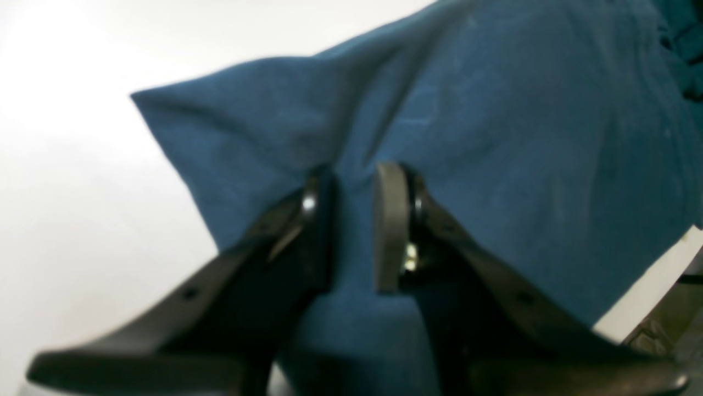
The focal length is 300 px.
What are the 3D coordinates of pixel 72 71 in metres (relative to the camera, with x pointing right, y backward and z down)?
(-0.097, -0.099, -0.044)

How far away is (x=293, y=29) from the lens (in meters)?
0.12

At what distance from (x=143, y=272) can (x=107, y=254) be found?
13mm

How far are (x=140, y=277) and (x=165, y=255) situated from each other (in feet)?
0.04

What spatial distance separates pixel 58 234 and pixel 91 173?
0.02 m

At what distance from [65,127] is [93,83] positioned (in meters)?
0.02

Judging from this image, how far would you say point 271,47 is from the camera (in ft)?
0.39

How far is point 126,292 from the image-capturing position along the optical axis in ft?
0.33

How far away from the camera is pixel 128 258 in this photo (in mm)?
101

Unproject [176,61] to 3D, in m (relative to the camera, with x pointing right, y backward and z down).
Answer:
(-0.066, -0.108, -0.051)

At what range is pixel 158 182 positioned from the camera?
0.10 metres

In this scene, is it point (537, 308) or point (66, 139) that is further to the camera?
point (66, 139)

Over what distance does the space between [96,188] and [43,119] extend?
2.8 centimetres

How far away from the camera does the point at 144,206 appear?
10.3 centimetres

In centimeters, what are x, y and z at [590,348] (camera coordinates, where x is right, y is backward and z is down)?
(3.9, -4.9, 2.4)

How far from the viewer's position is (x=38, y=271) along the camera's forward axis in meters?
0.09

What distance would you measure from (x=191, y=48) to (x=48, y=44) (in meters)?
0.04

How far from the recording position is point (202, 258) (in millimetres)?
106

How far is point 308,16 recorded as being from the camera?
123 millimetres

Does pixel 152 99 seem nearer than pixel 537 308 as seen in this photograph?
No
